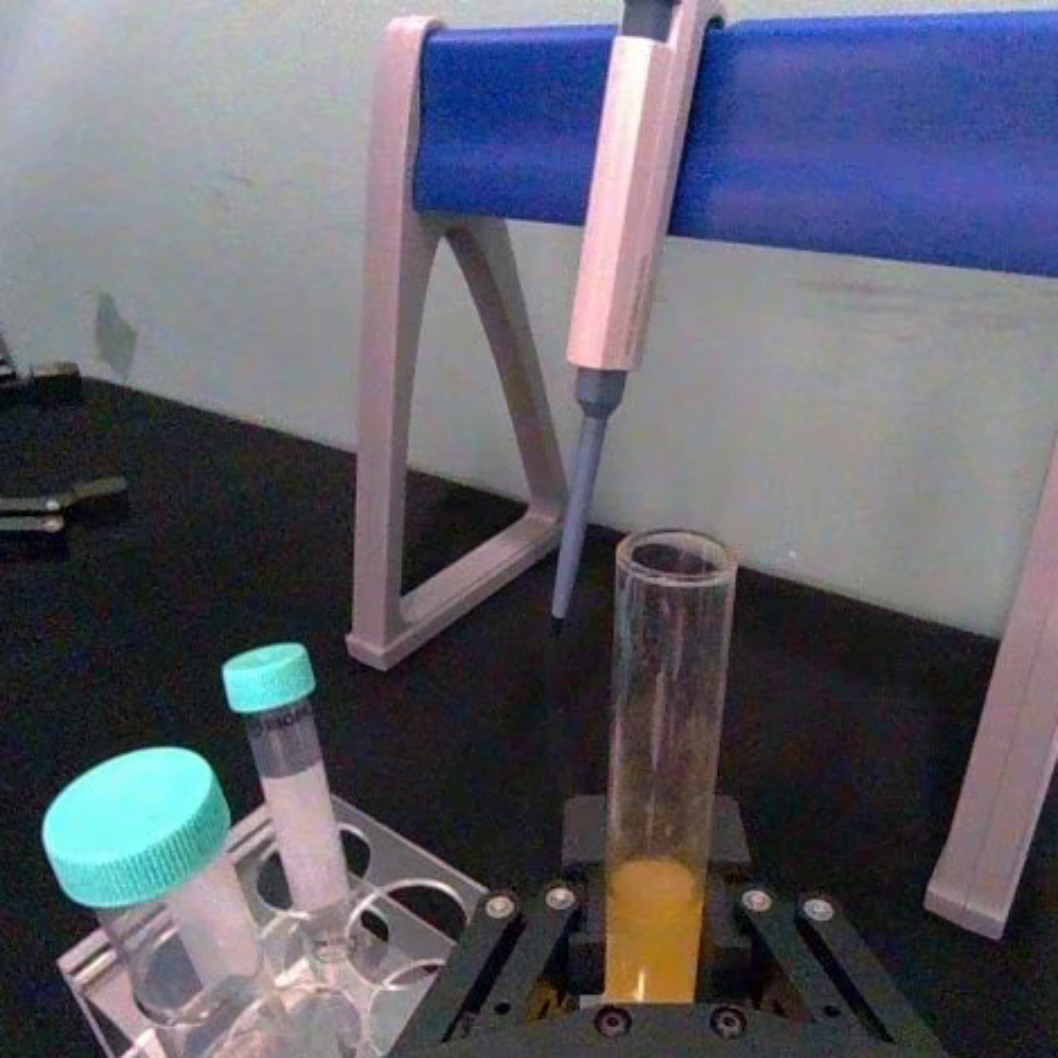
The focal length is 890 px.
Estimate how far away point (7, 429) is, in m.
0.711
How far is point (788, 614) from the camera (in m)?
0.459
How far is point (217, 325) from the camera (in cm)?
68.7
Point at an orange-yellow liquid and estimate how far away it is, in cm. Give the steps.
Position in the image: (653, 892)
Opposite edges: (606, 930), (699, 932)
Size in the image = √((699 − 606)² + (932 − 930)²) = 93 px
Physical size ≈ 1.4 cm
Depth = focal length × physical size ÷ size in the image = 890 × 1.4 ÷ 93 = 13.4 cm
